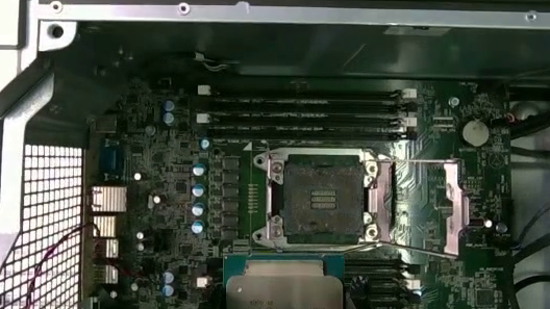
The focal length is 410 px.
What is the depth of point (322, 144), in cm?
30.9
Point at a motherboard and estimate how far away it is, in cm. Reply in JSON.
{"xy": [377, 176], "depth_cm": 30.3}
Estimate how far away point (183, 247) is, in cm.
30.3
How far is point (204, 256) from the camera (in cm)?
30.4
